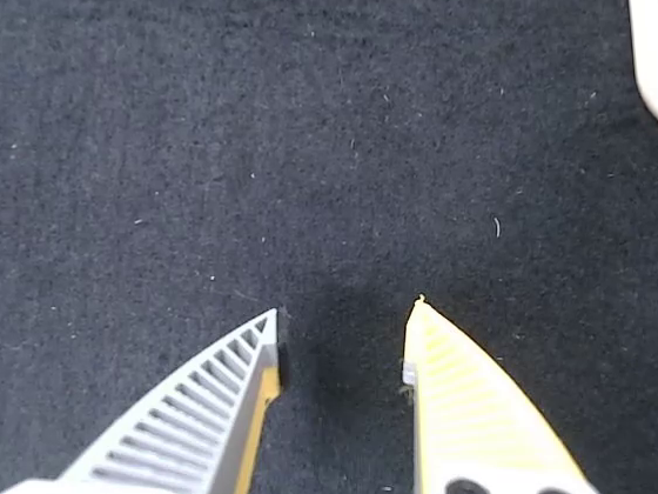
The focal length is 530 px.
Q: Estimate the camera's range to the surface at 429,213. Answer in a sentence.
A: The camera sees the surface at 429,213 at a depth of 14.6cm.
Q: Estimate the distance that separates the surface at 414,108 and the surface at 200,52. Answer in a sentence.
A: The surface at 414,108 and the surface at 200,52 are 6.4cm apart.
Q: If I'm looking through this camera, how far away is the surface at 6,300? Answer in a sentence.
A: The surface at 6,300 is at a depth of 15.0cm.
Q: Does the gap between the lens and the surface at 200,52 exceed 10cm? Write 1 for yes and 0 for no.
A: 1
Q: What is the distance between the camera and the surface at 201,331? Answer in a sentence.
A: The surface at 201,331 appears at a camera distance of 14.6cm.
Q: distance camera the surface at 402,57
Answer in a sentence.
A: Relative to the camera, the surface at 402,57 sits at a depth of 15.1cm.
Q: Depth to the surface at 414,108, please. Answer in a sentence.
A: In this image, the depth of the surface at 414,108 is roughly 14.9cm.
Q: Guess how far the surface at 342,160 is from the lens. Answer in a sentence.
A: The surface at 342,160 sits 14.9cm from the camera.
